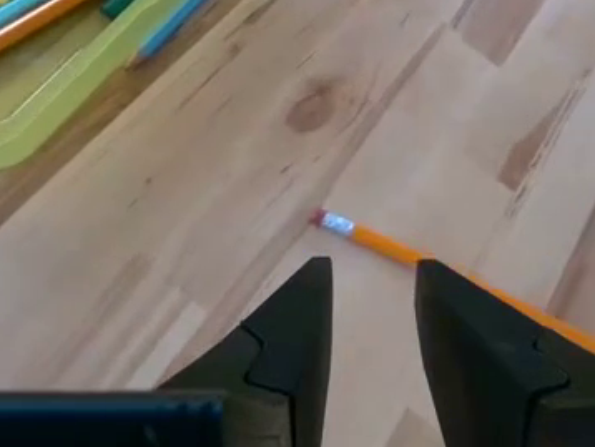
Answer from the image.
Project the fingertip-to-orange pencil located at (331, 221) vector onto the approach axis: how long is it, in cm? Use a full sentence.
The orange pencil located at (331, 221) lies ahead of the gripper tips, along the gripper axis, by 13.5cm.

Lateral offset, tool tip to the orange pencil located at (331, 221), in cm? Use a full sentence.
Centering the tool tip on the orange pencil located at (331, 221) calls for a sideways translation of 1.1cm to the left.

